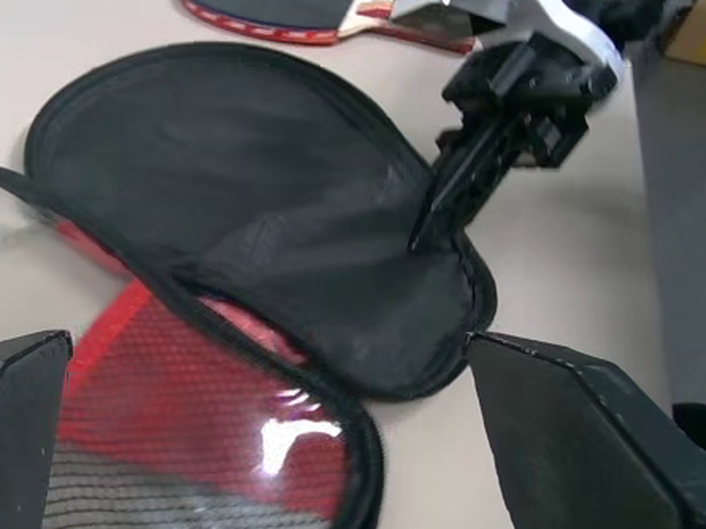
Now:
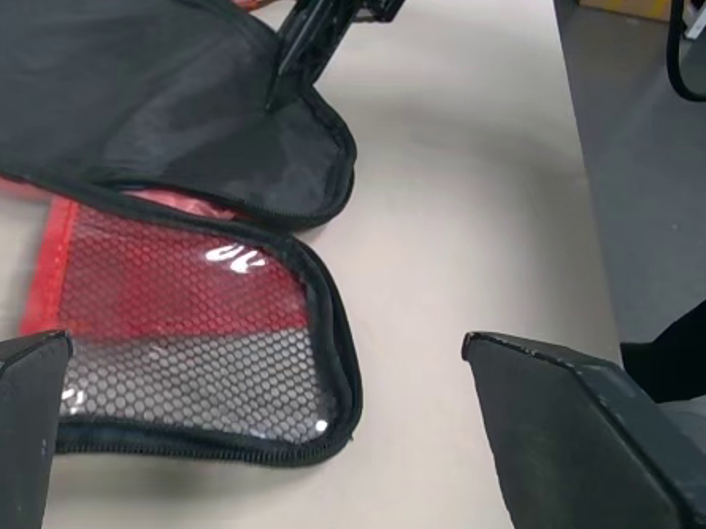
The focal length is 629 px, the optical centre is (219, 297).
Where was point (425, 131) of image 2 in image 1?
hidden
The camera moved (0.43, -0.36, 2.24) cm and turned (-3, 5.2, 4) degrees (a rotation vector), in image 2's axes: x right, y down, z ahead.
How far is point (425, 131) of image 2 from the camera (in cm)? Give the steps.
Same point in image 1: hidden, so can't triangulate
Depth ≈ 35.5 cm
